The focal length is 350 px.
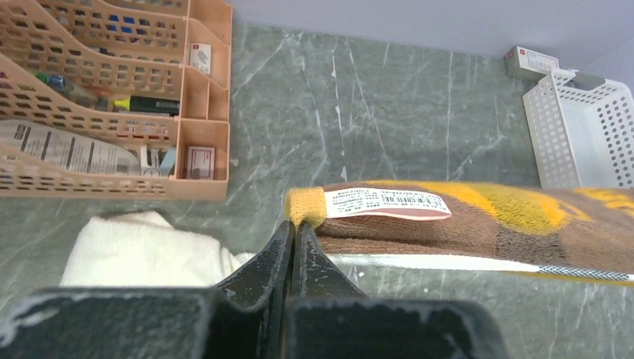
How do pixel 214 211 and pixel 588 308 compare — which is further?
pixel 588 308

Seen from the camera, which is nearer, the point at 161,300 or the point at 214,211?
the point at 161,300

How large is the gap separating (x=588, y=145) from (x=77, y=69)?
971mm

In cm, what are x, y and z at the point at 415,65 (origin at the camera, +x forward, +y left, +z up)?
(70.1, -20.0, 23.1)

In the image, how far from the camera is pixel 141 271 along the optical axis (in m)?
0.425

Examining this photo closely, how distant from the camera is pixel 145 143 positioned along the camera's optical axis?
0.492m

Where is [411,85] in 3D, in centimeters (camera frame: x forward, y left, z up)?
(67.9, -18.6, 18.3)

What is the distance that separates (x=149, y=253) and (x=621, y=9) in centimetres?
94.8

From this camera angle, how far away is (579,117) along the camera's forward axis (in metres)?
0.783

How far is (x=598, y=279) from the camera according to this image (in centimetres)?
16.2

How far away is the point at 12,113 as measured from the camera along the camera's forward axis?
39.8 centimetres

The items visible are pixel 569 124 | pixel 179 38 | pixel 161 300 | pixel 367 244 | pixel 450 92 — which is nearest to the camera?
pixel 161 300

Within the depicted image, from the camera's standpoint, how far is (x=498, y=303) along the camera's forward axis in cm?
57.5

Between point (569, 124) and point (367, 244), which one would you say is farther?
point (569, 124)

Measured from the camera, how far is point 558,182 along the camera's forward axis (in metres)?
0.646

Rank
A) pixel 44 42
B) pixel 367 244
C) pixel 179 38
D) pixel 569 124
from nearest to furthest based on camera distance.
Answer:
pixel 367 244, pixel 44 42, pixel 179 38, pixel 569 124

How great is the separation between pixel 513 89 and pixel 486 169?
0.229 meters

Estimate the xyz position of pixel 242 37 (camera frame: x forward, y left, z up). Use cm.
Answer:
(60.9, 13.3, 25.1)

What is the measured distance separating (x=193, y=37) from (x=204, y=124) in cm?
16.4

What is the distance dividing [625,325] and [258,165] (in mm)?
728

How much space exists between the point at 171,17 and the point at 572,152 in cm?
70.7

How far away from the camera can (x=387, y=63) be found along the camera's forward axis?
682 millimetres

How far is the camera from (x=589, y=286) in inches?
25.20
